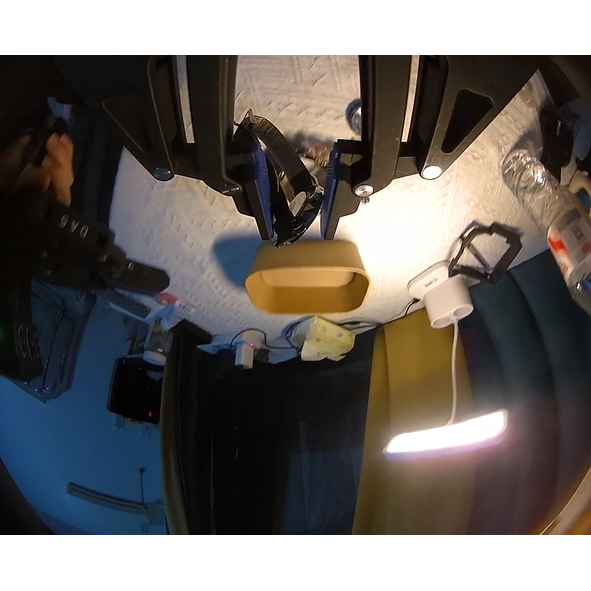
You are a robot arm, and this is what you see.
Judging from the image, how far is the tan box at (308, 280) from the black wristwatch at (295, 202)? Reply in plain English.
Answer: Taking depth into account, the tan box at (308, 280) and the black wristwatch at (295, 202) are 9.7 inches apart.
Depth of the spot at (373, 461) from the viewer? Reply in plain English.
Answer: The camera sees the spot at (373, 461) at a depth of 13.1 inches.
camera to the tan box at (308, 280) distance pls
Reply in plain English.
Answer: The distance from the camera to the tan box at (308, 280) is 14.4 inches.
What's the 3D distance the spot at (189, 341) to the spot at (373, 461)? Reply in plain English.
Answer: The distance from the spot at (189, 341) to the spot at (373, 461) is 21.2 inches.
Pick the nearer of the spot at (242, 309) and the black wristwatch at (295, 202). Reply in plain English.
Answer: Of the spot at (242, 309) and the black wristwatch at (295, 202), the shallower in depth is the black wristwatch at (295, 202).
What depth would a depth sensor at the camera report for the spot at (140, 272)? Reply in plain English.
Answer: The camera sees the spot at (140, 272) at a depth of 5.5 inches.
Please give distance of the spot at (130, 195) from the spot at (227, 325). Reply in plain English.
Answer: The estimated distance from the spot at (227, 325) to the spot at (130, 195) is 14.8 inches.
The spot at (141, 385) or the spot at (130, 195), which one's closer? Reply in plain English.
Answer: Between the spot at (130, 195) and the spot at (141, 385), the one more in the foreground is the spot at (130, 195).
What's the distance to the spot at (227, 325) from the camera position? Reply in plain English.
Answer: The spot at (227, 325) has a depth from the camera of 20.8 inches.
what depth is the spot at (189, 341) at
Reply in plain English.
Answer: The photo places the spot at (189, 341) at a depth of 22.3 inches.
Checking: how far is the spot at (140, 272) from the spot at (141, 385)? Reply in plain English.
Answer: A string stretched from the spot at (140, 272) to the spot at (141, 385) would measure 69.5 inches.
